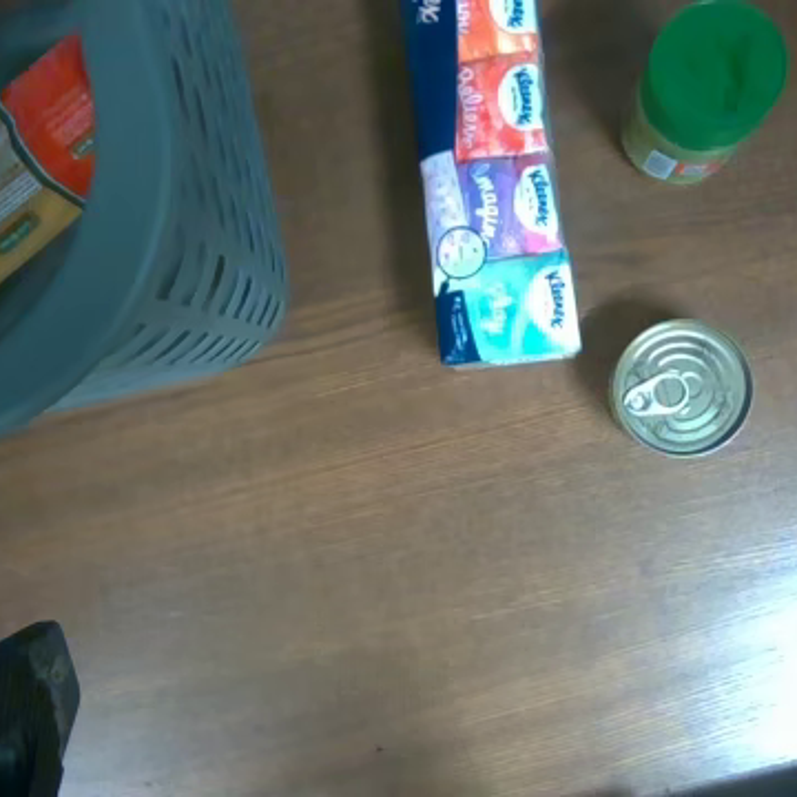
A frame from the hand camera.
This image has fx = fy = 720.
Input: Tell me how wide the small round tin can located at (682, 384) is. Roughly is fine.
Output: ~8 cm.
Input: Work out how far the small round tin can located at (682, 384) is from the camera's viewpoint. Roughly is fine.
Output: ~40 cm.
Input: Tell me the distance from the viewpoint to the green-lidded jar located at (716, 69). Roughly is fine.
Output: ~35 cm.
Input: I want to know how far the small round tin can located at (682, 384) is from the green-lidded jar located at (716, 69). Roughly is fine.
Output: ~16 cm.
